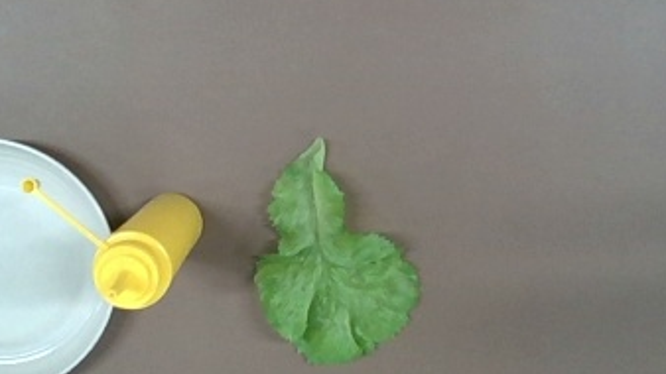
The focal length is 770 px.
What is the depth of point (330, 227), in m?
0.570
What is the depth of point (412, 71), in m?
0.576
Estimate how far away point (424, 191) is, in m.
0.584
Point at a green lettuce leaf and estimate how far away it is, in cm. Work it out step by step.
Pixel: (335, 286)
Opposite edges: (272, 198), (378, 345)
Size in the image = sqrt((378 - 272)^2 + (345 - 198)^2) = 181 px
Real size ≈ 14.0 cm
Depth = focal length * real size / size in the image = 770 * 14.0 / 181 = 59.6 cm
